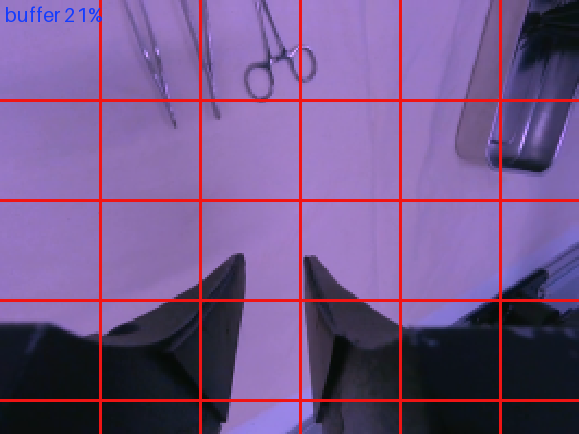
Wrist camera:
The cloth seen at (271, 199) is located 6.7 inches from the end effector's fingertips.
